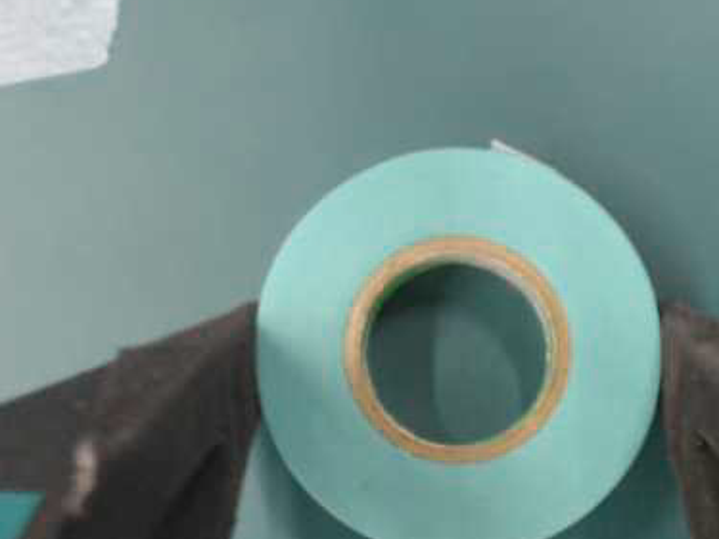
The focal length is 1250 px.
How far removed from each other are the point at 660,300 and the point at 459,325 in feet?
0.090

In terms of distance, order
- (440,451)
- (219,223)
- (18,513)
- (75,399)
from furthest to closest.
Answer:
(219,223)
(440,451)
(75,399)
(18,513)

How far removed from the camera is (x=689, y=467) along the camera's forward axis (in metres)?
0.139

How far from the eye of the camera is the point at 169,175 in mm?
173

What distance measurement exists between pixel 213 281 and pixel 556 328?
0.160ft

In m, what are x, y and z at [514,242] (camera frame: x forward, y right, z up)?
(0.152, 0.019, 0.003)

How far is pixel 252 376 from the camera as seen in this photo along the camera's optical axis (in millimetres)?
149

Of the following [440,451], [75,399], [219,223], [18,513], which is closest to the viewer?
[18,513]

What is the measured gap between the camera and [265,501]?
0.548 ft

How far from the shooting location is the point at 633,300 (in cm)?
15.0

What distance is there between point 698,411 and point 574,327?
0.021 metres

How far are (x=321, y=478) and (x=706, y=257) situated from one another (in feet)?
0.198

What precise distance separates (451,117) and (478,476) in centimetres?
5.1

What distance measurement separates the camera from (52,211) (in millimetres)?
174

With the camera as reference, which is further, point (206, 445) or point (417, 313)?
point (417, 313)

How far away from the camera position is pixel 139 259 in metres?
0.172

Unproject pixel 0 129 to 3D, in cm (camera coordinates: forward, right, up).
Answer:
(17.6, -5.0, 1.9)

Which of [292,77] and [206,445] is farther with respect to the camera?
[292,77]

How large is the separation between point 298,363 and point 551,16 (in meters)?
0.061

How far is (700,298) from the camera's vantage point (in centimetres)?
16.5

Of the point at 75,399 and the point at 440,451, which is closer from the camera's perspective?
the point at 75,399

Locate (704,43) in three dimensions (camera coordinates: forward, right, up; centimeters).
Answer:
(16.9, 4.7, 3.1)

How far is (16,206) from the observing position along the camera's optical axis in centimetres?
17.5
